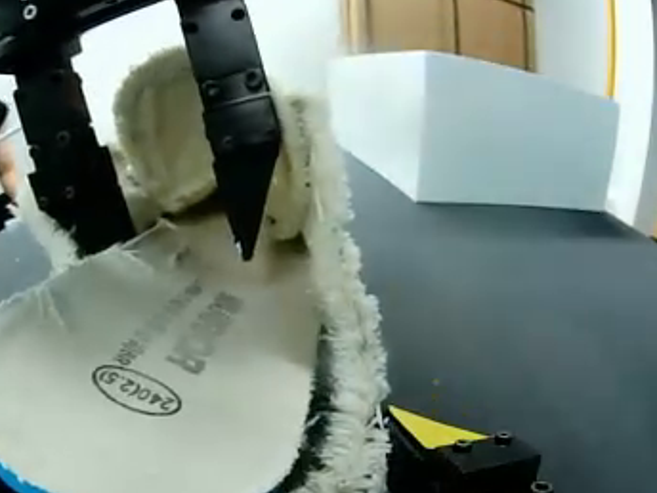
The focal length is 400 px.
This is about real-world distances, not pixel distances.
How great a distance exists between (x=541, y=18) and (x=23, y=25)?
1824 mm

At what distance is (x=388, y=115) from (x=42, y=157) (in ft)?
1.246

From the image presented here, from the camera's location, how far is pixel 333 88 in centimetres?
64.5

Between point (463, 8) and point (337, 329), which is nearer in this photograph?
point (337, 329)

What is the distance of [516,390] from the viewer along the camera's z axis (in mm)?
152

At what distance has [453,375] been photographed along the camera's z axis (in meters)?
0.160

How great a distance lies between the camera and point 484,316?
20.4cm

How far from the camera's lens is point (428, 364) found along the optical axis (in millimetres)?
166

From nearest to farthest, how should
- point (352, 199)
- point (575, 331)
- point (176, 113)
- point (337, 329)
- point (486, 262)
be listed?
point (337, 329)
point (176, 113)
point (575, 331)
point (486, 262)
point (352, 199)

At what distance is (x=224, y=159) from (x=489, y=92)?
1.083ft

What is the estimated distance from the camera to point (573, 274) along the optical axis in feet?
0.858

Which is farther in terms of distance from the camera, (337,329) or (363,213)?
(363,213)

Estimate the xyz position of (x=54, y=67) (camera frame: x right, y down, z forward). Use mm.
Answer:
(-86, -61, 101)

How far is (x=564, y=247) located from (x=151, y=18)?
1529 mm

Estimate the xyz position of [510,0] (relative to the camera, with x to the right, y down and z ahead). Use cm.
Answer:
(78.9, -98.7, 130.3)

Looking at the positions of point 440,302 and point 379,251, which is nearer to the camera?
point 440,302

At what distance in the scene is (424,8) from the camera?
4.176 feet

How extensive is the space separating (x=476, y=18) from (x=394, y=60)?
4.137 ft

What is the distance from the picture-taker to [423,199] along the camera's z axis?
0.381 m

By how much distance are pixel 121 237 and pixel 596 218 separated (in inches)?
19.18

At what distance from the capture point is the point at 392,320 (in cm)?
19.6

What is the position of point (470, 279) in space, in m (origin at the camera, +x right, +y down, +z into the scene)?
(0.089, 0.019, 0.241)

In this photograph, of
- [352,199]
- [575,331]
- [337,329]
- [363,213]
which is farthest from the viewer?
[352,199]
